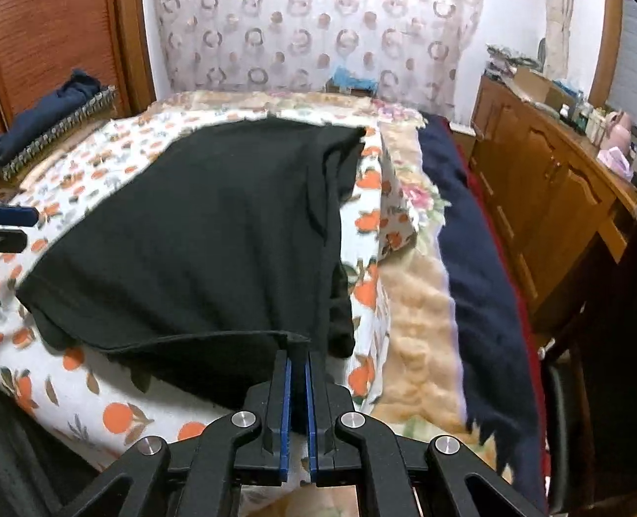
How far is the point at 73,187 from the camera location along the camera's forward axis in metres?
0.285

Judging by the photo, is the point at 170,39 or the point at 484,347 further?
the point at 170,39

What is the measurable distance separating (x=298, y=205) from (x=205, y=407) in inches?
5.81

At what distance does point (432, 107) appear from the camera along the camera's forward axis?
184.6cm

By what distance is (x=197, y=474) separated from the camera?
0.050 meters

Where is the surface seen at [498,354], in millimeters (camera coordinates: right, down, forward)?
(287, 144, 405)

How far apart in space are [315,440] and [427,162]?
0.980m

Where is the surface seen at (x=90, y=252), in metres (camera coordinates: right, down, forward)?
(-0.155, -0.008, 0.166)

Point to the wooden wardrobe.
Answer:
(37, 31)

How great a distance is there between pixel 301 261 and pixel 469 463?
141 mm

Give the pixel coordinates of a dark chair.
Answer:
(620, 340)

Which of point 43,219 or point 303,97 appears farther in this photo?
point 303,97

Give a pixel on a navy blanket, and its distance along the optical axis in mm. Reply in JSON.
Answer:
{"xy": [473, 262], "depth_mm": 561}

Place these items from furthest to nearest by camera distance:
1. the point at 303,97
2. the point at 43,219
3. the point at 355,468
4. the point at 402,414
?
the point at 303,97 > the point at 402,414 > the point at 43,219 > the point at 355,468

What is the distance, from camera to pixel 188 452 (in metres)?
0.061

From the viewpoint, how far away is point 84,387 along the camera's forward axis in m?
0.132

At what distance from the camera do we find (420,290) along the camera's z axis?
0.491 meters

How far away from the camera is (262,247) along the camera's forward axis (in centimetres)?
17.8

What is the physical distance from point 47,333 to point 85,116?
1.471ft

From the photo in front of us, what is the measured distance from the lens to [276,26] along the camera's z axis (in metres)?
1.603
